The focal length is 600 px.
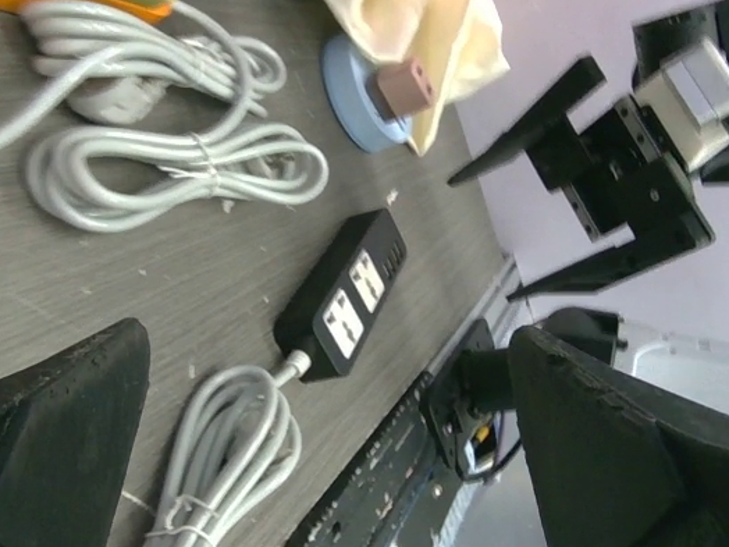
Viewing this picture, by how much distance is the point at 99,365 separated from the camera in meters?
0.113

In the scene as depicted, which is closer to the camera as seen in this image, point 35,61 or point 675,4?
point 35,61

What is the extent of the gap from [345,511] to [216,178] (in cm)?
23.5

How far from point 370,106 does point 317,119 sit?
4.9 centimetres

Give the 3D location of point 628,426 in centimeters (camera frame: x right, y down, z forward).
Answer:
(3.7, 2.2, 8.8)

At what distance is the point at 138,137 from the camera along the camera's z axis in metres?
0.282

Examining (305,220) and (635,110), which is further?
(305,220)

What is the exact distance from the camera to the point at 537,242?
2.799 ft

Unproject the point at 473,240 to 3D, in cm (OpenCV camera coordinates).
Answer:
(13.3, -4.1, 74.3)

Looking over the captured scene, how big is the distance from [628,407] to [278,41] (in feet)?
1.400

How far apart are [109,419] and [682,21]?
1.453 feet

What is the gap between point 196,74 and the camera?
0.313 metres

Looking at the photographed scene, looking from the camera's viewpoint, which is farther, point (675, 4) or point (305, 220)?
point (675, 4)

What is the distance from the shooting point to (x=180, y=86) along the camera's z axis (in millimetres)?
346

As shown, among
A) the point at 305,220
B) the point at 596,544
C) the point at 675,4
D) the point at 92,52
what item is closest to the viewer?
the point at 596,544

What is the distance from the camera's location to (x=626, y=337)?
514 mm

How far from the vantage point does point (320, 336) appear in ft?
1.199

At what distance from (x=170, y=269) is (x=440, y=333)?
33.8 centimetres

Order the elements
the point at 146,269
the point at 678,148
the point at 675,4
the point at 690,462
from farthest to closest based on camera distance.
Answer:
the point at 675,4, the point at 678,148, the point at 146,269, the point at 690,462

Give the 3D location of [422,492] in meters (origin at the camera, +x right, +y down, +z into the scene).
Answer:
(0.046, 0.175, 0.488)

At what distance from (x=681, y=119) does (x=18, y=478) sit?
37.2 centimetres

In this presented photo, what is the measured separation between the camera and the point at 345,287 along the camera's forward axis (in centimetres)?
40.3

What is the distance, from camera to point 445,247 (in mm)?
659
